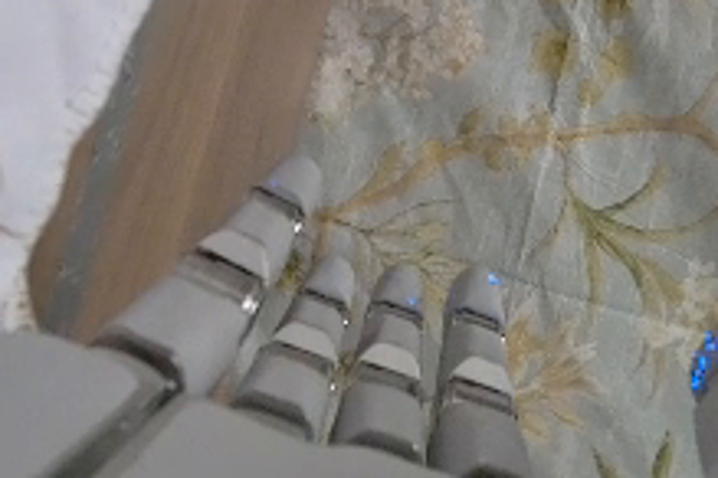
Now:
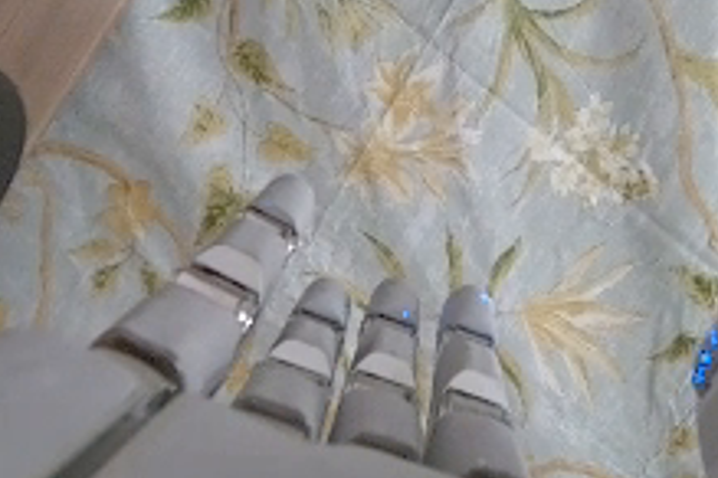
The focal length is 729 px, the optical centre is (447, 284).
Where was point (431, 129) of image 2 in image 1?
[544, 361]
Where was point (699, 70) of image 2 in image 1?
out of view
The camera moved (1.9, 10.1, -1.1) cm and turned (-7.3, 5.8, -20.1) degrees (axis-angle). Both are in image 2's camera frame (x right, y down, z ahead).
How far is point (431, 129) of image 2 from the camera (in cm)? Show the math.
Same point in image 1: (544, 361)
Lens distortion: small, but non-square pixels can throw off triangulation
Depth by eye ≈ 52.7 cm
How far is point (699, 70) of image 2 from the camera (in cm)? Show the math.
Same point in image 1: out of view, so can't triangulate
Depth by eye ≈ 53.3 cm
